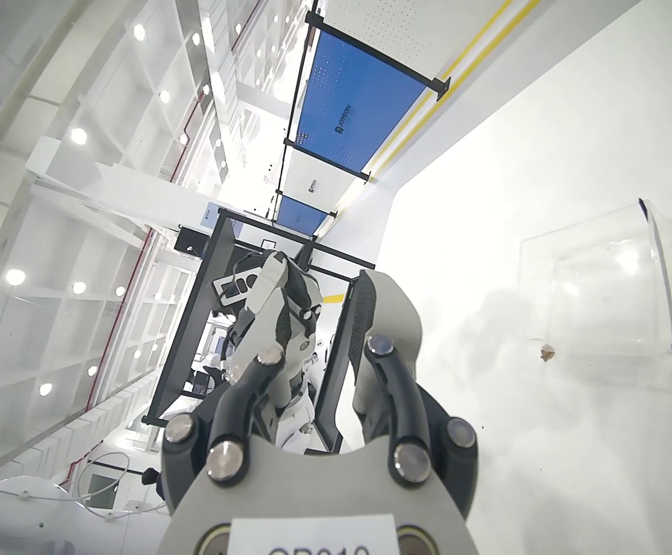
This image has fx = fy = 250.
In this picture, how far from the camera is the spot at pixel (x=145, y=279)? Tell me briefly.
The spot at pixel (x=145, y=279) is at a depth of 405.1 cm.
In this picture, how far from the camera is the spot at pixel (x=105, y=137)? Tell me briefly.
The spot at pixel (x=105, y=137) is at a depth of 302.4 cm.
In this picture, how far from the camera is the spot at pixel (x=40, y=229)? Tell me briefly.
The spot at pixel (x=40, y=229) is at a depth of 255.0 cm.
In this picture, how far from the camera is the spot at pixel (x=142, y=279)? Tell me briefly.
The spot at pixel (x=142, y=279) is at a depth of 402.1 cm.
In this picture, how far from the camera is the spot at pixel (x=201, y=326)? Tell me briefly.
The spot at pixel (x=201, y=326) is at a depth of 96.1 cm.
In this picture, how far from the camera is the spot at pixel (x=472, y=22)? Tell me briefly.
The spot at pixel (x=472, y=22) is at a depth of 163.0 cm.
